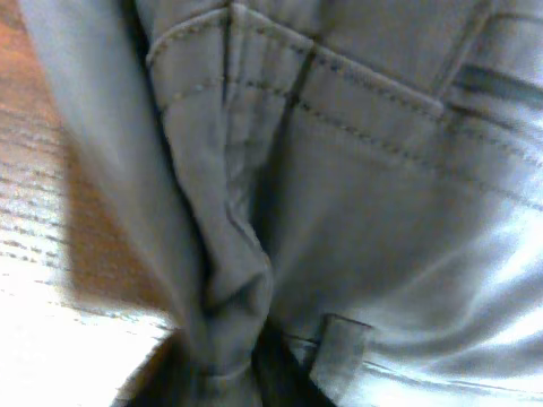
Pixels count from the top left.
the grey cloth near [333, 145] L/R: right
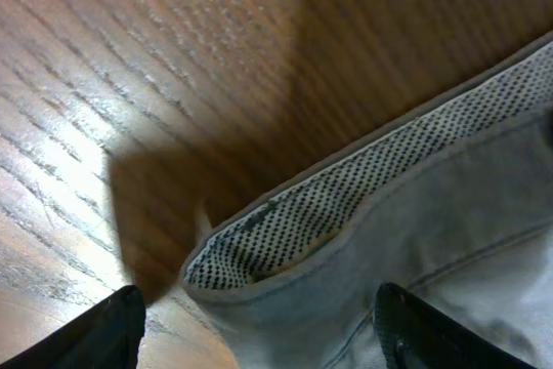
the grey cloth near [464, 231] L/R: right
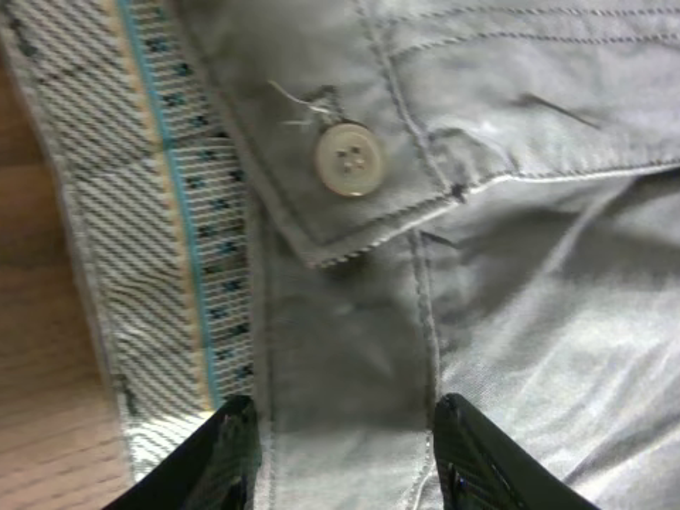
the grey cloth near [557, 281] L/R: right
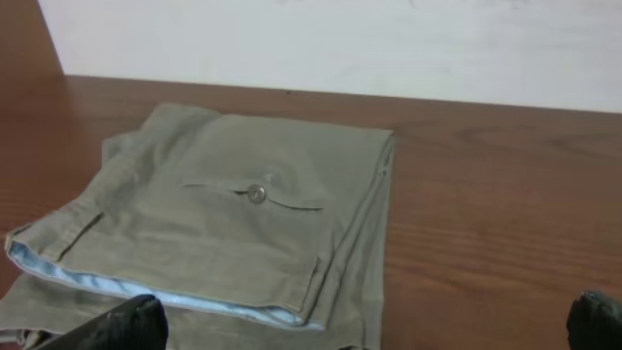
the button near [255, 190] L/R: left
